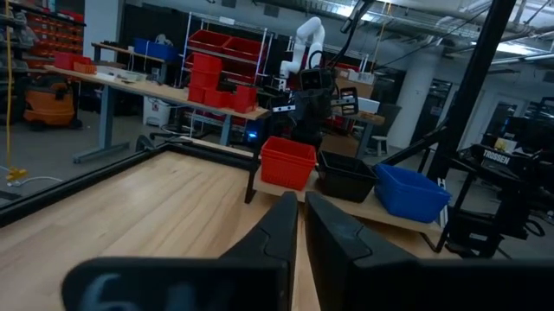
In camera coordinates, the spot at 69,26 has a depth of 147.9 inches.
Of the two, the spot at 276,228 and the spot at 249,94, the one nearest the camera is the spot at 276,228.
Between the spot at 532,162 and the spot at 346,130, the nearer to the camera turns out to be the spot at 532,162.
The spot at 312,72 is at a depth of 23.9 inches.
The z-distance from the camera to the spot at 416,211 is 22.6 inches.
